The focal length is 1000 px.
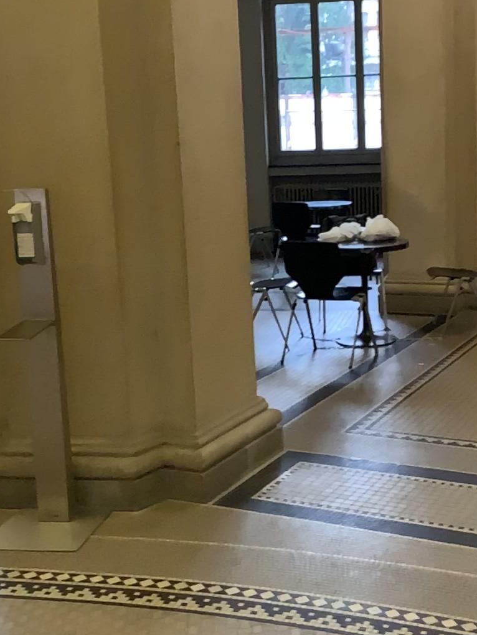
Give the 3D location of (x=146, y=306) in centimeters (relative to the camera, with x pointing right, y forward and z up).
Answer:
(-38, 418, 5)

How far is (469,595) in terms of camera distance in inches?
127

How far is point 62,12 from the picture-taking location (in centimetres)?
393

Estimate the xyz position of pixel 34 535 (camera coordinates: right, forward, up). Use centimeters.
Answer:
(-78, 395, -84)

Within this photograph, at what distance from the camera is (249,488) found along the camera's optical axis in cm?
431

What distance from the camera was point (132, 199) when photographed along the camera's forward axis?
13.5ft

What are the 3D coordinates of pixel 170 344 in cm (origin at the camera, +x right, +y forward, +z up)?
(-29, 422, -11)

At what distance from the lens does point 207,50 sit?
420cm

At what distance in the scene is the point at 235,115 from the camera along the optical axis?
4437 millimetres

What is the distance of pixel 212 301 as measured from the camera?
14.3 ft

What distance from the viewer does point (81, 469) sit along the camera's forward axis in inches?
166

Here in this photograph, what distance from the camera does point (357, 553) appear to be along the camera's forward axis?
3611 mm
